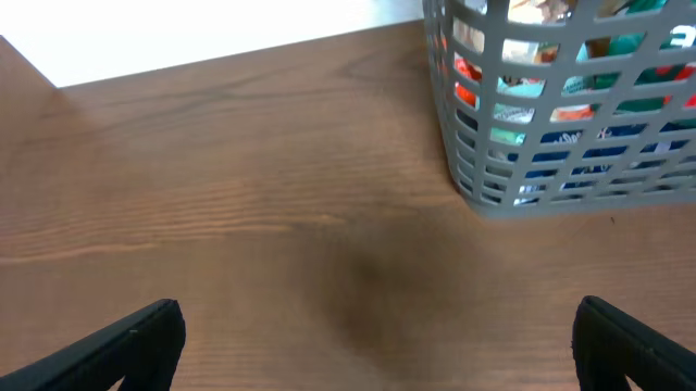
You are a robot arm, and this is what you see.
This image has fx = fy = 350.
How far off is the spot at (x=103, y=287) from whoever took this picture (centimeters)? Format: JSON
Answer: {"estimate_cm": 38.9}
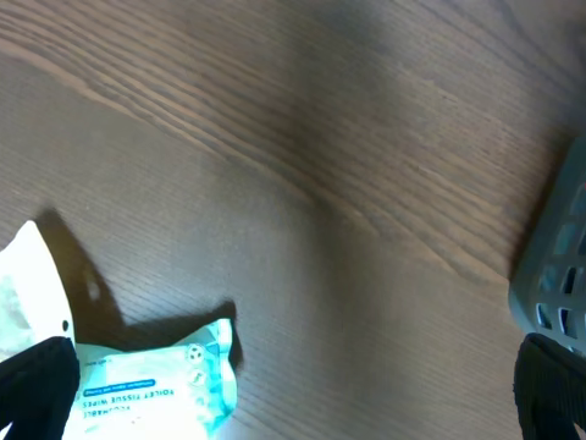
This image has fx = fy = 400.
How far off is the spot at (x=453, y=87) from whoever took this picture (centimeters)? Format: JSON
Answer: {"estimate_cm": 36.0}
